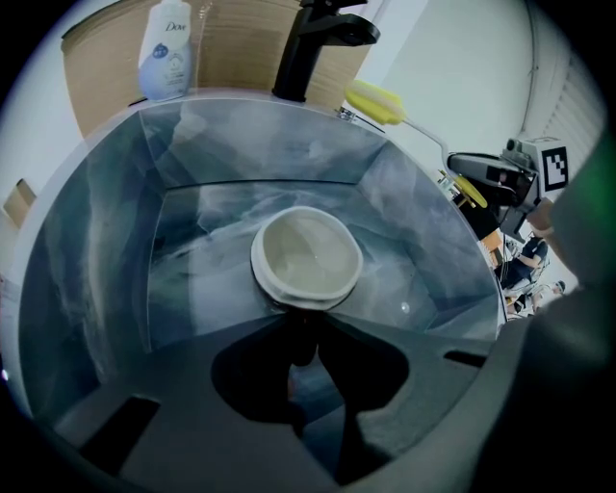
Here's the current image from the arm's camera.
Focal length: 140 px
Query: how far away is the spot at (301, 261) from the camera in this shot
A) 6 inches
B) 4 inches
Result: A
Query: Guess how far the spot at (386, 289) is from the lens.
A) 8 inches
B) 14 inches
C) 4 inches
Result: A
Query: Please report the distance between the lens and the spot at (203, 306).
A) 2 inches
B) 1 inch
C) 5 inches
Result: C
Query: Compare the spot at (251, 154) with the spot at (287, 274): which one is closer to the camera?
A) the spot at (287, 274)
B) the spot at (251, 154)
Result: A
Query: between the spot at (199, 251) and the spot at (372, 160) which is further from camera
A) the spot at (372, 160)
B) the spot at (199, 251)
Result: A
